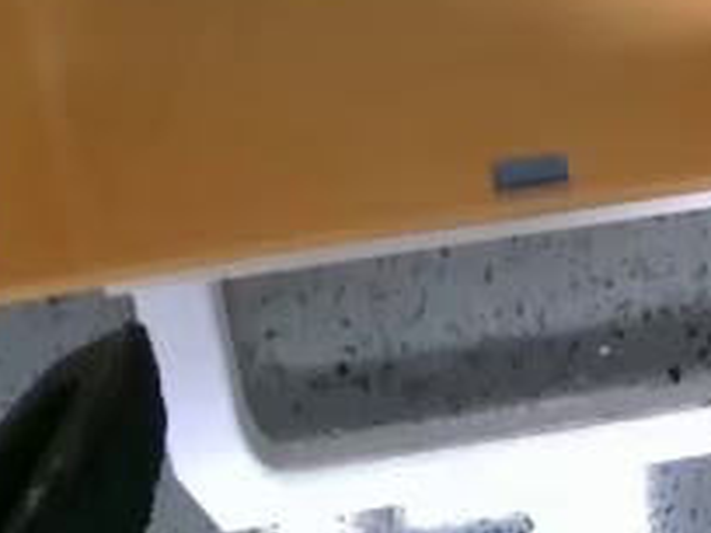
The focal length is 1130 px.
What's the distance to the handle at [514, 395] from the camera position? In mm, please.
The handle at [514, 395] sits about 257 millimeters away.
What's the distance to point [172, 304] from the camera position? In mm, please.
Point [172, 304] sits about 218 millimeters away.
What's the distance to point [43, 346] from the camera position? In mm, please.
Point [43, 346] sits about 256 millimeters away.
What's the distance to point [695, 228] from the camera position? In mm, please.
Point [695, 228] sits about 252 millimeters away.
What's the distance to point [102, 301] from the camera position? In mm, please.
Point [102, 301] sits about 255 millimeters away.
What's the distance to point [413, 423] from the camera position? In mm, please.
Point [413, 423] sits about 258 millimeters away.
